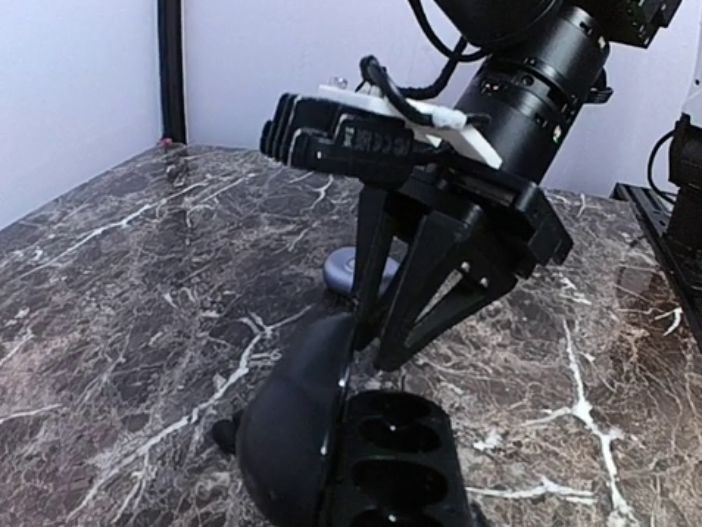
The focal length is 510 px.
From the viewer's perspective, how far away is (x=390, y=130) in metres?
0.177

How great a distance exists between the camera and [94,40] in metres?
0.602

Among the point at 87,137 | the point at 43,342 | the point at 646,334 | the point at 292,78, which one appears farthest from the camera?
the point at 292,78

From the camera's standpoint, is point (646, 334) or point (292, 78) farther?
point (292, 78)

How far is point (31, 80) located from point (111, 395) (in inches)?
17.91

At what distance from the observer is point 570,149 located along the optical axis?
67.4 cm

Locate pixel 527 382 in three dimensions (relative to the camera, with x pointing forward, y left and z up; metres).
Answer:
(0.307, -0.114, -0.077)

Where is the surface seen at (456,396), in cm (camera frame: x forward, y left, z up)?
(29.6, -6.4, -8.1)

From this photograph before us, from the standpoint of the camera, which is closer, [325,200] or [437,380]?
[437,380]

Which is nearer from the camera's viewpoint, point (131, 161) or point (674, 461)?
point (674, 461)

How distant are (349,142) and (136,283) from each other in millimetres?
298

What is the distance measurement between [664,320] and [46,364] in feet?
1.568

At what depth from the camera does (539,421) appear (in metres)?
0.276

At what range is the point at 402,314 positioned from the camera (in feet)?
0.716

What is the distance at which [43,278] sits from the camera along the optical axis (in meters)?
0.399

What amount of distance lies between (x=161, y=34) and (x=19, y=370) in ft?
2.072

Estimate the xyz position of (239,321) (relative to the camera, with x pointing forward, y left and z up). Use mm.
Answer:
(358, 81, -42)

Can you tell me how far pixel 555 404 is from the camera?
288mm

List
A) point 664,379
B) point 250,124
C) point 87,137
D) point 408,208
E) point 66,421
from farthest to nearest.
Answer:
1. point 250,124
2. point 87,137
3. point 664,379
4. point 66,421
5. point 408,208

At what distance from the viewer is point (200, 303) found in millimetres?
378

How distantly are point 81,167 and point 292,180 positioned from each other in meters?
0.311

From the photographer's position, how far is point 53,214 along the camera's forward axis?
20.51 inches

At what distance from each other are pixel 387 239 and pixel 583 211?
422mm
